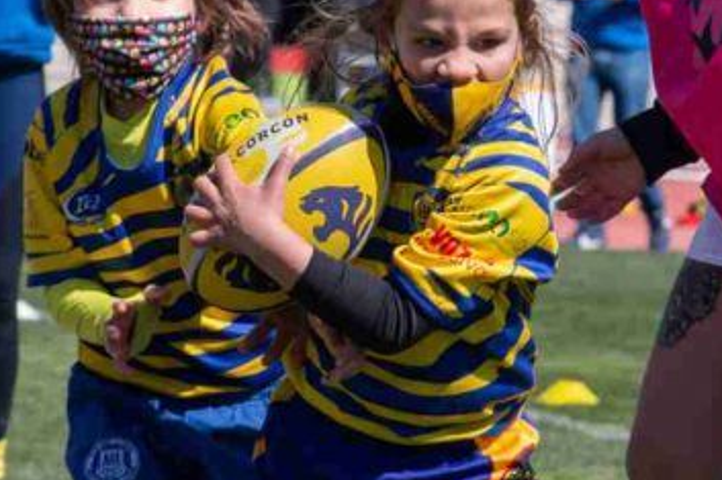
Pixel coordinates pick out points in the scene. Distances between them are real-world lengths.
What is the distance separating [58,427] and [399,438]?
5.15 metres

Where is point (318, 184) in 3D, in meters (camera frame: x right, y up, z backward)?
(-0.06, 0.08, -3.85)

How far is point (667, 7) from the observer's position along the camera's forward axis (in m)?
3.99

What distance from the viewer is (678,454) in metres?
4.24

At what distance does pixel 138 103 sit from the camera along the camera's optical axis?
14.6 ft

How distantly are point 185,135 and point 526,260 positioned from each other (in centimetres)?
75

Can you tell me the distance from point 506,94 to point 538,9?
158 millimetres

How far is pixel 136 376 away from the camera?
4427 millimetres

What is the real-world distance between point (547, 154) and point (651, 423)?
20.1 inches

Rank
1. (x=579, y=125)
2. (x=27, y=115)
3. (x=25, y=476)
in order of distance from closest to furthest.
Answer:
(x=27, y=115) < (x=25, y=476) < (x=579, y=125)

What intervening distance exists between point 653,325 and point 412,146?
8808 millimetres

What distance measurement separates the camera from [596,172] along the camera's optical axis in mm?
4428

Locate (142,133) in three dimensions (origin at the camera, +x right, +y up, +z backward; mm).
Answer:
(-371, 180, -4419)

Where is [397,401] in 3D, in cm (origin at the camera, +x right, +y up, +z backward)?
(6, -25, -398)

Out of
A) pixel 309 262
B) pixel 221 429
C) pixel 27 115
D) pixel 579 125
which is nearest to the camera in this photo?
pixel 309 262

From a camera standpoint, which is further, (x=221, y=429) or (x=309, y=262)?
(x=221, y=429)

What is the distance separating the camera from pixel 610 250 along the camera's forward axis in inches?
652

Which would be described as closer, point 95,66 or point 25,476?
point 95,66

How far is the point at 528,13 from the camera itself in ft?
13.2

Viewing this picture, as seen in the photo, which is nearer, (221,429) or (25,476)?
(221,429)

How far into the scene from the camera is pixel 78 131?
4482 millimetres

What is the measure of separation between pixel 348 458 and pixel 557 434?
5.24 meters

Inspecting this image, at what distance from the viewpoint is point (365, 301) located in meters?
3.77
